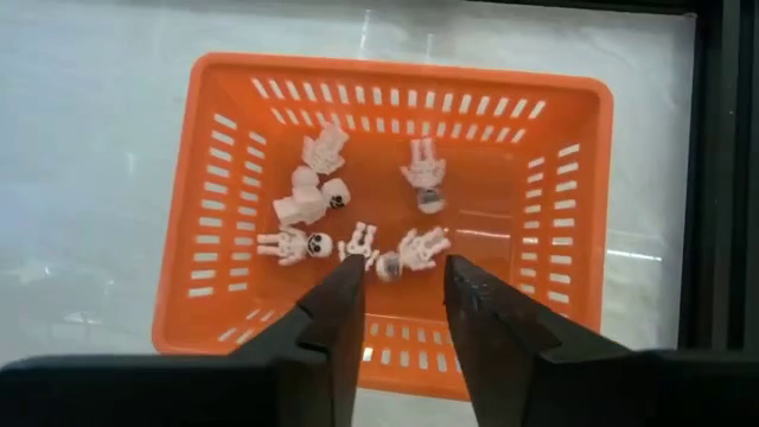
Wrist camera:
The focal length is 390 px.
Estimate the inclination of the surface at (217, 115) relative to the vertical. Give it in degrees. 15
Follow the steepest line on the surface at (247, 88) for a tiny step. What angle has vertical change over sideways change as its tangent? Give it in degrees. 76
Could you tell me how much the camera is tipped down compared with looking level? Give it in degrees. 84
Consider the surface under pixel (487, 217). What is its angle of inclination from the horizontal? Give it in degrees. 1
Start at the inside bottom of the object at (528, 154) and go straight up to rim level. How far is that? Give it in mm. 52
